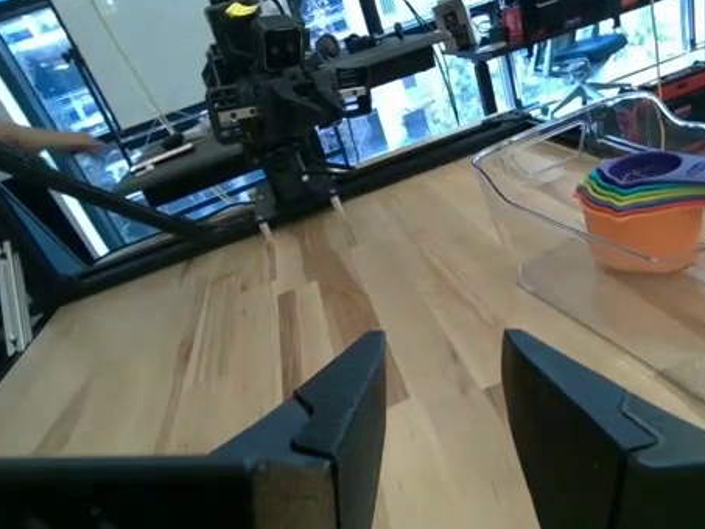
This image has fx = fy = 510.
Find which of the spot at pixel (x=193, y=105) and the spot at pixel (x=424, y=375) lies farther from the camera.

The spot at pixel (x=193, y=105).

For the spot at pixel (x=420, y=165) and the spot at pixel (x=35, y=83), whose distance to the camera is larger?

The spot at pixel (x=35, y=83).

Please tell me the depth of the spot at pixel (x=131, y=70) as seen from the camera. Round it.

286 centimeters.

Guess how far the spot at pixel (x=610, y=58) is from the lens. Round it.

281 centimeters.

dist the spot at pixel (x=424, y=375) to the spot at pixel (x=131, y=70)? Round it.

302 centimeters.

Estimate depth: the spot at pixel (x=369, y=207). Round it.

69 centimeters.

